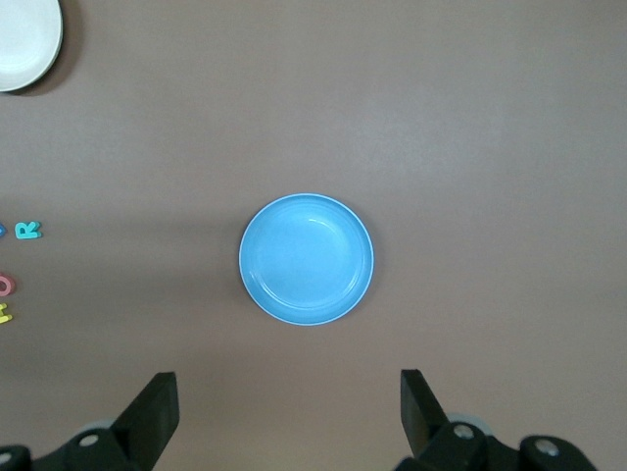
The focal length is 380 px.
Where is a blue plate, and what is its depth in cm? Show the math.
Position in the image: (306, 259)
Edge pixels: (239, 259), (374, 259)
Size in pixels = 374 - 239 = 135 px
Actual size: about 19.9 cm
Distance = focal length * actual size / size in pixels = 380 * 19.9 / 135 = 56.0 cm
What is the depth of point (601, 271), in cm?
56.5
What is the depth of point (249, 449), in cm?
63.5
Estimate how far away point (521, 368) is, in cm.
59.4
